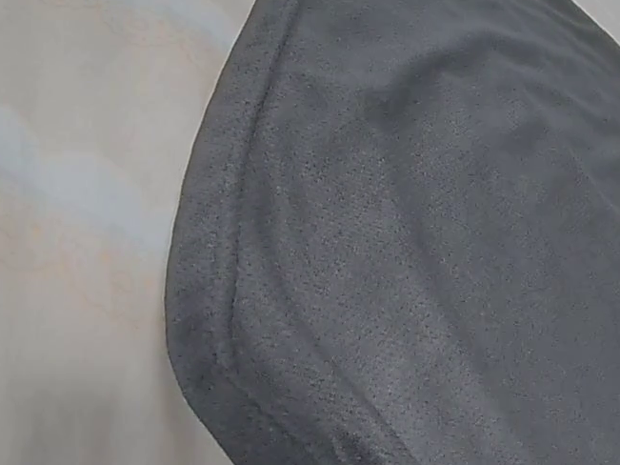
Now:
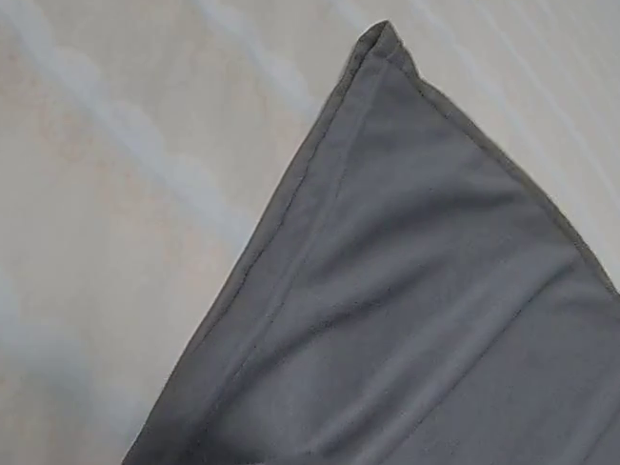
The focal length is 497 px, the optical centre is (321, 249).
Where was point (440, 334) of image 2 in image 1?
[443, 98]
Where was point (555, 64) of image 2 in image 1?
out of view
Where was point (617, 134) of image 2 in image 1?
out of view
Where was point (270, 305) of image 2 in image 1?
[239, 66]
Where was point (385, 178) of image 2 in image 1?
out of view
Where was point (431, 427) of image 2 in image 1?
[468, 189]
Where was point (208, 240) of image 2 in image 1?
[150, 18]
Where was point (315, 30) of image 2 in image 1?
out of view
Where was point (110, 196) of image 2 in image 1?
out of view
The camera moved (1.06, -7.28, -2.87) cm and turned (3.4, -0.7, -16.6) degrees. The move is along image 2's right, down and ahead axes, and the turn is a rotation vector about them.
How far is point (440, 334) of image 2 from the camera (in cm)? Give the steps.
In image 1: (443, 98)
Lens distortion: too large to triangulate
Depth by eye: about 22.5 cm
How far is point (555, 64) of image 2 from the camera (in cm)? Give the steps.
In image 1: out of view, so can't triangulate
Depth by eye: about 44.3 cm
